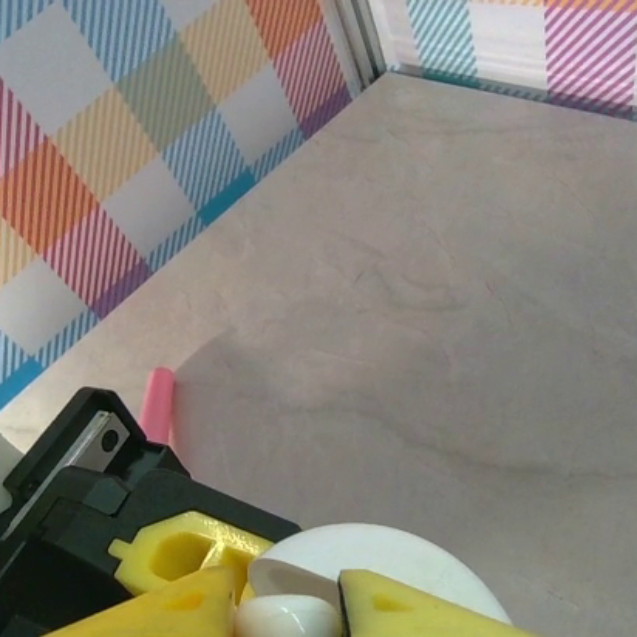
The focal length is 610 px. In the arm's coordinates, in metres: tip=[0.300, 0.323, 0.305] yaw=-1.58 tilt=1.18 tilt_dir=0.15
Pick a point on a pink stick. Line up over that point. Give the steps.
Pink stick: pixel (156, 402)
Going straight down, the gripper lands at: (288, 602)
Offset right in the image ≈ -0.219 m
Offset up in the image ≈ 0.285 m
Image right, in the arm's axes = (cos(yaw), sin(yaw)) = (cos(-1.58), sin(-1.58)) = (-0.009, -1.000)
Image up, in the arm's axes = (-sin(yaw), cos(yaw)) = (1.000, -0.009)
Move = offset right × image right + offset up × image up = -0.219 × (-0.009, -1.000) + 0.285 × (1.000, -0.009) = (0.287, 0.216) m
New position = tip + move = (0.300, 0.323) + (0.287, 0.216) = (0.587, 0.539) m
Length of the move = √(0.287² + 0.216²) = 0.359 m
Already lined up (within 0.02 m)? 0.359 ≥ 0.02, so no
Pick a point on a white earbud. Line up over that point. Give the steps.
White earbud: pixel (288, 634)
Going straight down, the gripper lands at: (288, 602)
Offset right in the image ≈ 0.004 m
Offset up in the image ≈ -0.009 m
Image right, in the arm's axes = (cos(yaw), sin(yaw)) = (cos(-1.58), sin(-1.58)) = (-0.009, -1.000)
Image up, in the arm's axes = (-sin(yaw), cos(yaw)) = (1.000, -0.009)
Move = offset right × image right + offset up × image up = 0.004 × (-0.009, -1.000) + (-0.009) × (1.000, -0.009) = (-0.009, -0.004) m
New position = tip + move = (0.300, 0.323) + (-0.009, -0.004) = (0.291, 0.319) m
Length of the move = √((-0.009)² + (-0.004)²) = 0.010 m
Already lined up (within 0.02 m)? 0.010 < 0.02, so yes
